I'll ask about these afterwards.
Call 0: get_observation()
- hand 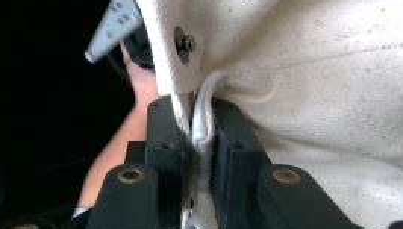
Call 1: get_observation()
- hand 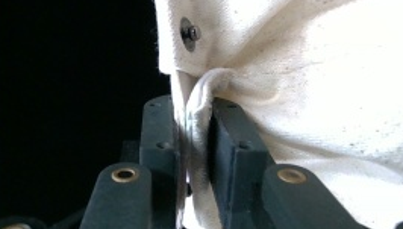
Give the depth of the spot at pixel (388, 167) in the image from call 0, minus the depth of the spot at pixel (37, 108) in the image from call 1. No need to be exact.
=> -0.85 m.
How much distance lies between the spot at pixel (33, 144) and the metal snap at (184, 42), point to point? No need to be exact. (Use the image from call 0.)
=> 1.14 m.
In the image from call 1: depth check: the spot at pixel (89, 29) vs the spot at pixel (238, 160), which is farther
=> The spot at pixel (89, 29).
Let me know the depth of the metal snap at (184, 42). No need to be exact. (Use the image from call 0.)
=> 0.09 m.
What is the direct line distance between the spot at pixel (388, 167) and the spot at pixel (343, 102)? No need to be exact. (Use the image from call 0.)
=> 0.03 m.
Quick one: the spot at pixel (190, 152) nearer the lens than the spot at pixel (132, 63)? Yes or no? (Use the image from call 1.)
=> Yes.
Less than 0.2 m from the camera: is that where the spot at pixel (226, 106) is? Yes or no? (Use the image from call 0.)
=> Yes.
